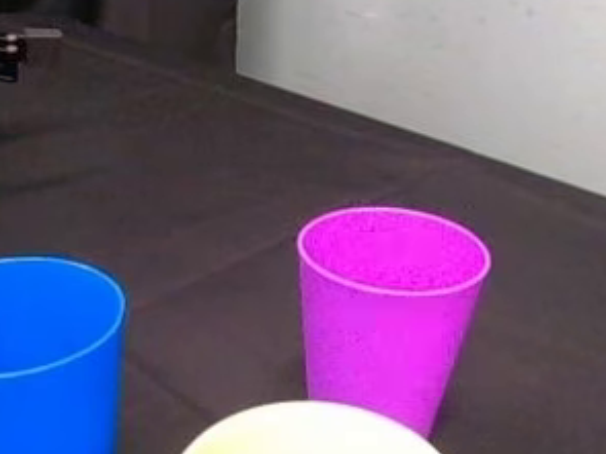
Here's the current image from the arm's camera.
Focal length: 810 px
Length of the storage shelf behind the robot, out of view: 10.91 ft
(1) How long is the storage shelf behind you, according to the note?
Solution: The storage shelf is noted as 10.91 ft long.
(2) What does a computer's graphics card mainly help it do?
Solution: Render images and video
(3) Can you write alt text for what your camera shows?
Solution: Brightly coloured plastic cups stand on a dark cloth-covered surface.
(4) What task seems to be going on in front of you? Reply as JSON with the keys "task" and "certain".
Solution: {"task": "handling or sorting plastic cups", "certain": false}
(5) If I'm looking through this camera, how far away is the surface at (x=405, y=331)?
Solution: Around 0.252 meters.
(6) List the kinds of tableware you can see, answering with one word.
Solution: Cups
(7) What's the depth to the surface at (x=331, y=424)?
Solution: Around 0.192 meters.
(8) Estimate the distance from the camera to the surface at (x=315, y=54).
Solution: Around 1.026 meters.
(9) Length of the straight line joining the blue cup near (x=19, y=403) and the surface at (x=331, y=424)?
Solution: Around 0.080 meters.
